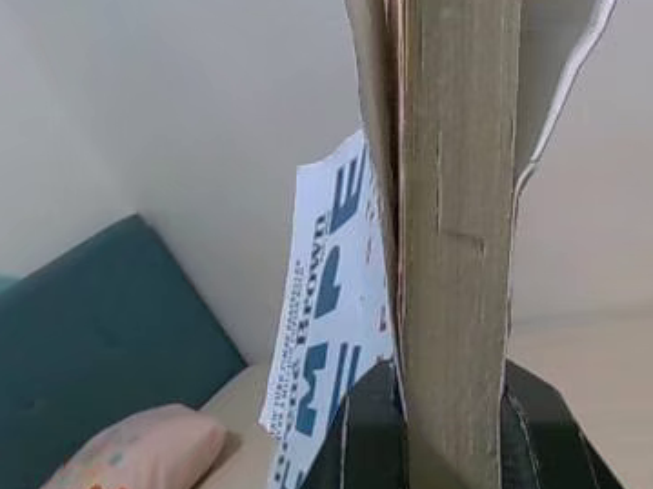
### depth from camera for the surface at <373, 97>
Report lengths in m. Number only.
0.095

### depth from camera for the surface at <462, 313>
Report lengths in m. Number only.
0.084

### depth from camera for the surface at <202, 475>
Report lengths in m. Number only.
1.261

